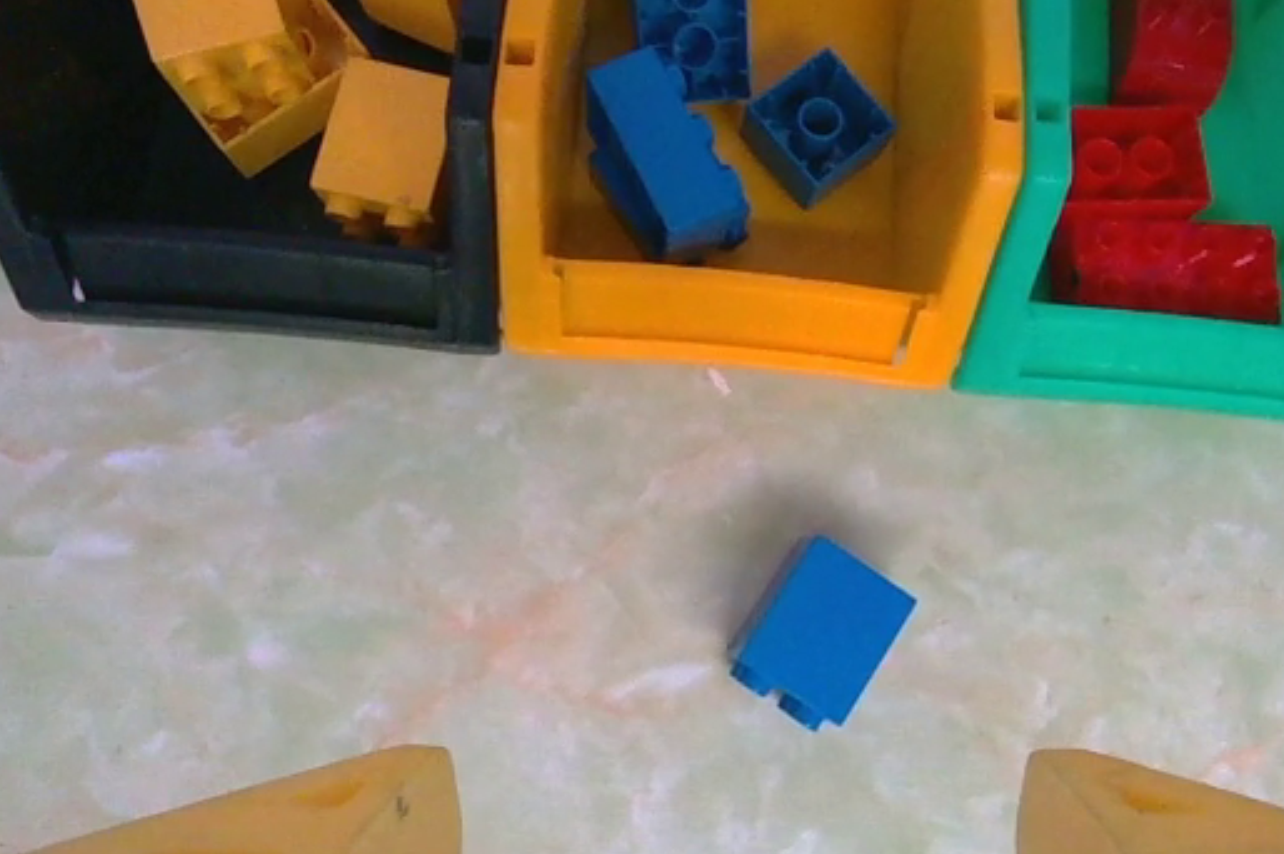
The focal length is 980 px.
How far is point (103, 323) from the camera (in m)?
0.253
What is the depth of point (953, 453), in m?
0.296
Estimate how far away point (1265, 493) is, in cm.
30.5
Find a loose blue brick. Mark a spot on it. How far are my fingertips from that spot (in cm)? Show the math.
Where the fingertips would meet: pixel (738, 735), depth ~ 9.5 cm
Loose blue brick: pixel (823, 630), depth ~ 25.2 cm
Forward = object depth - fingertip depth = 25.2 - 9.5 = 15.7 cm
Right of the fingertips ~ 2.4 cm
Down from the fingertips ~ 2.2 cm
Distance = sqrt(forward**2 + right**2 + down**2) = sqrt(15.7**2 + 2.4**2 + 2.2**2) = 16.0 cm
